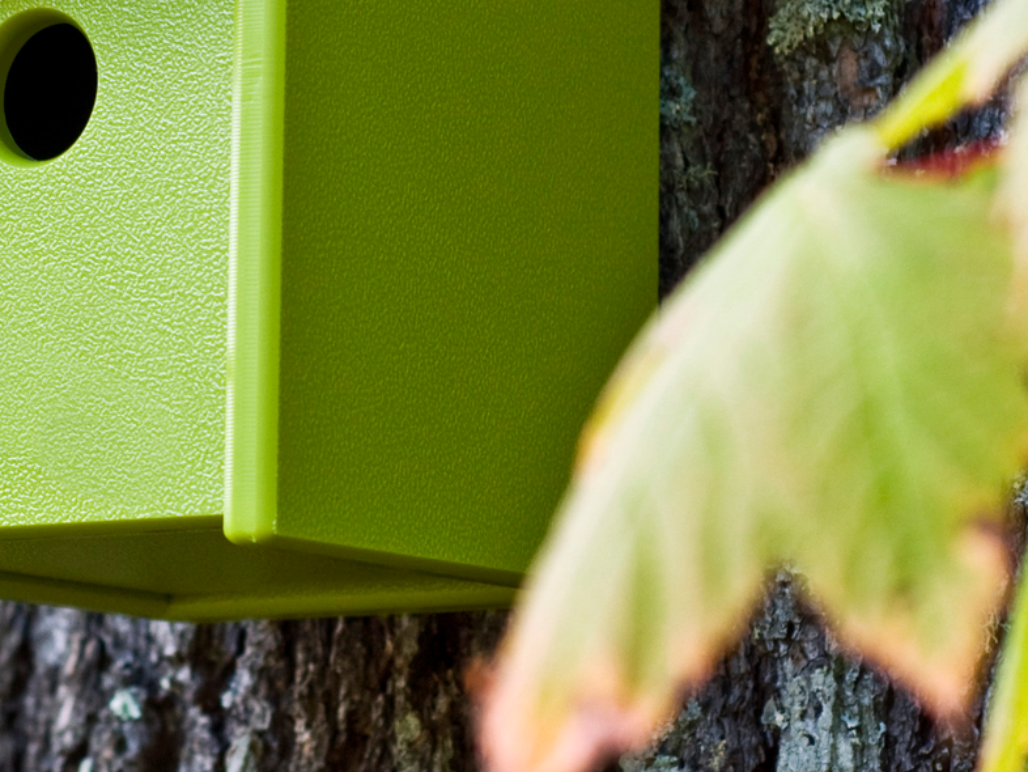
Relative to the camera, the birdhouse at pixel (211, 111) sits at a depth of 65.4 centimetres.
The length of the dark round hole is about 3.1 centimetres.
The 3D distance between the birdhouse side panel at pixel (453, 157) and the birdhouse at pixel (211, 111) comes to 4.8 centimetres.
